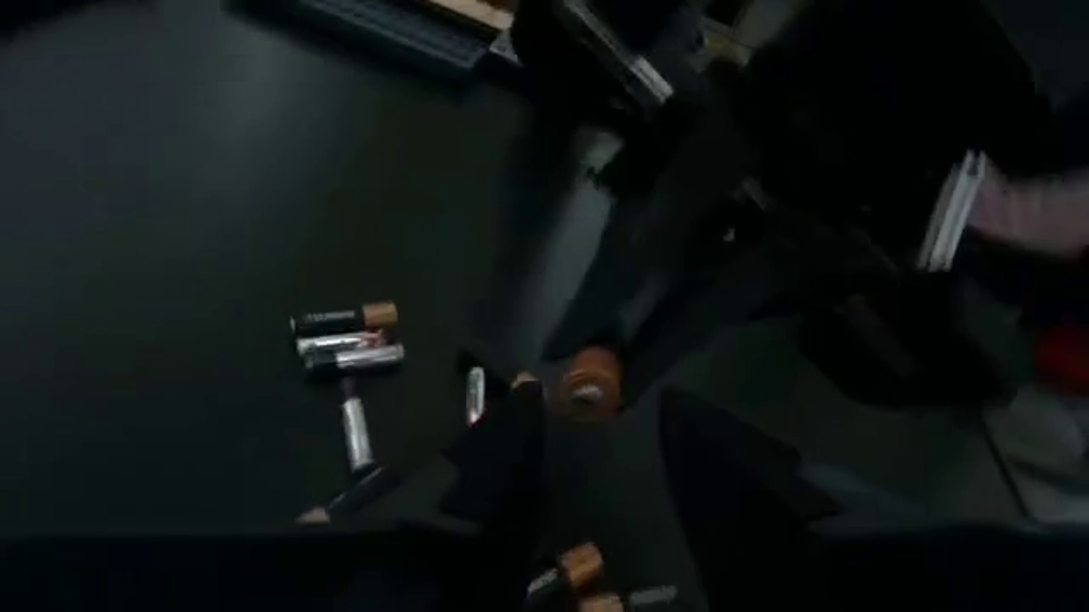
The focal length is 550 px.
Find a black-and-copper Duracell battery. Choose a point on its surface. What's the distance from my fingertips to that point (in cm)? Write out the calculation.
Where the fingertips would meet: at (599, 407), depth ~ 11.0 cm
Black-and-copper Duracell battery: at (376, 315), depth ~ 27.1 cm
Ahead = object depth - fingertip depth = 27.1 - 11.0 = 16.1 cm
Right of the fingertips ~ -9.4 cm
Down from the fingertips ~ -1.7 cm
Straight-line distance = sqrt(ahead**2 + right**2 + down**2) = sqrt(16.1**2 + (-9.4)**2 + (-1.7)**2) = 18.7 cm
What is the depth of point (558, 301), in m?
0.338
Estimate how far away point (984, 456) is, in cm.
37.1
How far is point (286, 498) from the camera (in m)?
0.213
